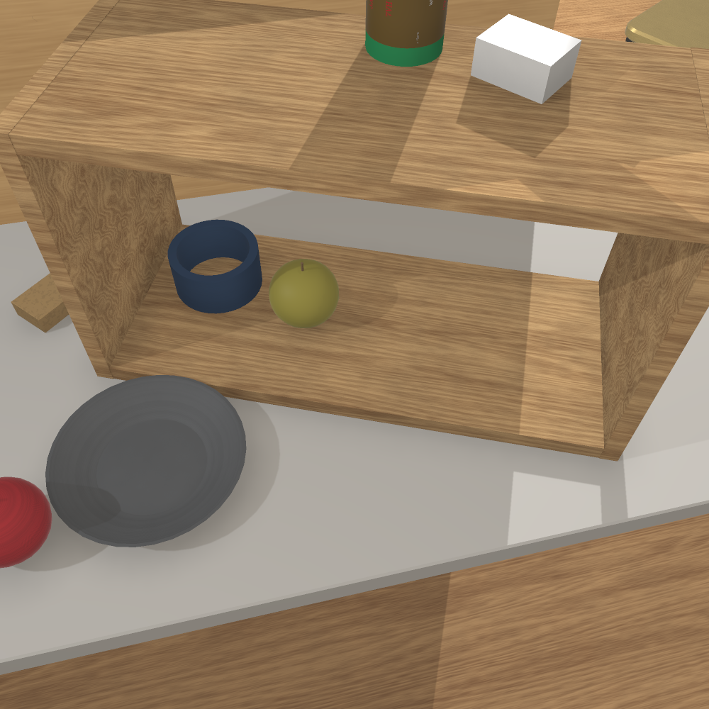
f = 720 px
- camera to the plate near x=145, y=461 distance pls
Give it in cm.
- ~66.1 cm
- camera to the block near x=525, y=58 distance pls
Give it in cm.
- ~51.3 cm
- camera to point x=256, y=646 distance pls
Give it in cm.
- ~125.9 cm
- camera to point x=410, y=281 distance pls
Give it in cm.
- ~78.9 cm
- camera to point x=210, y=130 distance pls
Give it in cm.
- ~50.4 cm
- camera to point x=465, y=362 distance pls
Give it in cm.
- ~71.9 cm
